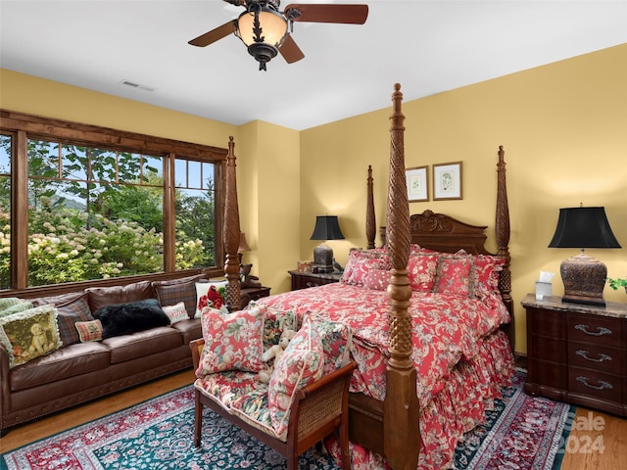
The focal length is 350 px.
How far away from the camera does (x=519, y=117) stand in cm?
343

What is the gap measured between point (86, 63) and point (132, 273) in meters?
2.25

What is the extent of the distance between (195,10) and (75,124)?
2.06m

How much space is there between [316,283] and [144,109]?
297 centimetres

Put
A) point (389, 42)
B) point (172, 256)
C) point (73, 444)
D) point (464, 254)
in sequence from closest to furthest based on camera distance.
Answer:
point (73, 444)
point (389, 42)
point (464, 254)
point (172, 256)

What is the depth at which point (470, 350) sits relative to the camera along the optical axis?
2.51 metres

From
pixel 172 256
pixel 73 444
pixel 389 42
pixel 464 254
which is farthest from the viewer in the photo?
pixel 172 256

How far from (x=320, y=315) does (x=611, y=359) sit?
2.13 metres

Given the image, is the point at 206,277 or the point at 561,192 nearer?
the point at 561,192

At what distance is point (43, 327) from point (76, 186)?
1652 millimetres

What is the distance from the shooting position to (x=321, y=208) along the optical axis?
5.17 metres

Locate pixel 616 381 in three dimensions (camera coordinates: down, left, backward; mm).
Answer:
(1052, -2178, -2535)

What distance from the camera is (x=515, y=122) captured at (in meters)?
3.46

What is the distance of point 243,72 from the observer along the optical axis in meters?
3.44

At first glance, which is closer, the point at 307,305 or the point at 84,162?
the point at 307,305

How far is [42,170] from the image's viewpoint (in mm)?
3594

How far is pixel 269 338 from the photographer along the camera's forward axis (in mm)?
2473

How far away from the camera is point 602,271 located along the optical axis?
273cm

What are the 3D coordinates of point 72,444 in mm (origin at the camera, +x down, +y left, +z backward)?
(1416, 1635, -2389)

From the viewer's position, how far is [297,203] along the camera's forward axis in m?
5.46

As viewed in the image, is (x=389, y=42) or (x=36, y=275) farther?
(x=36, y=275)

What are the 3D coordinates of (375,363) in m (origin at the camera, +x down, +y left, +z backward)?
(0.76, -0.37, -2.09)

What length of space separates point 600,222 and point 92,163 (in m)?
4.83
